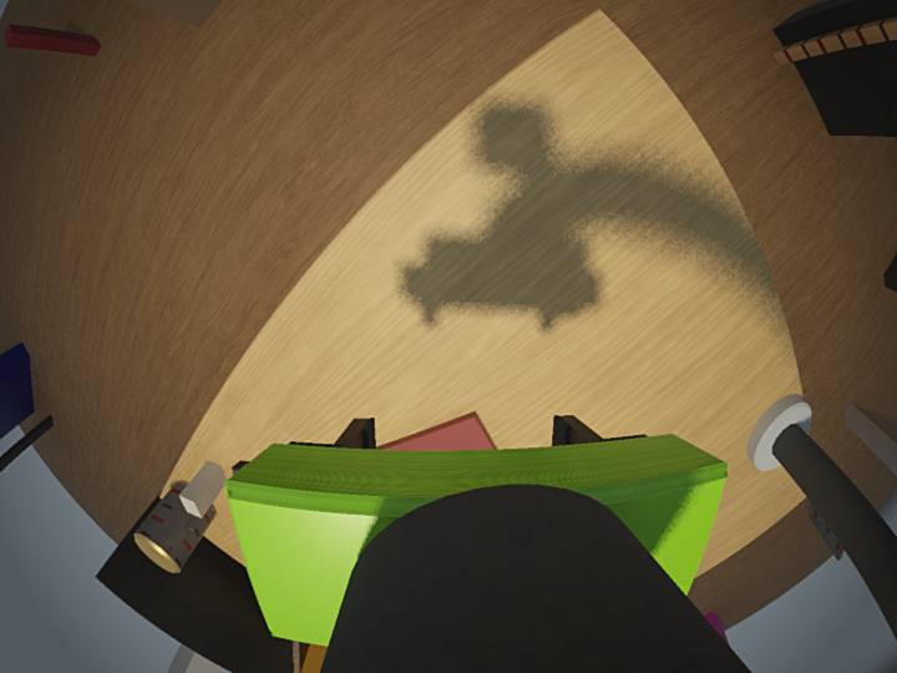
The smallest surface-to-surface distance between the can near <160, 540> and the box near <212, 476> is 55 millimeters.
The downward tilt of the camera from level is 67°.
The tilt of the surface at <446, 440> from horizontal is 0°.
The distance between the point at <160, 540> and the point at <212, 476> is 119 millimeters.
